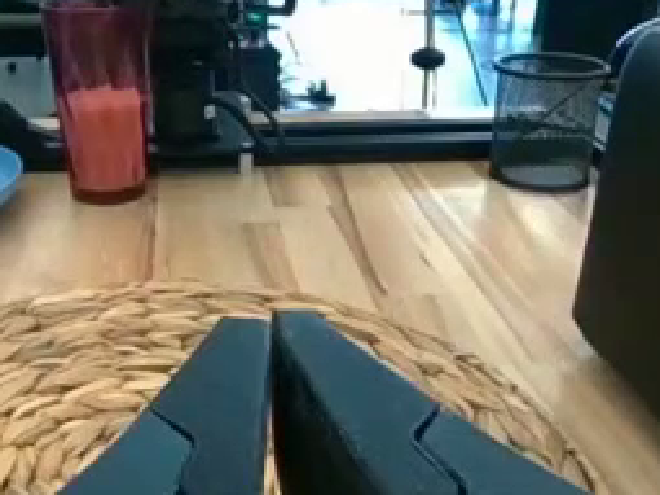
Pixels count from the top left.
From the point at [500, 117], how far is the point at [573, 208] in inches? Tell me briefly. Close to 4.1 inches.
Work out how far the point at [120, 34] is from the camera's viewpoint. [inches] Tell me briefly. Roughly 24.5 inches.
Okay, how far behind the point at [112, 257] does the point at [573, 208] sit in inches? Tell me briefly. The gap is 5.2 inches.
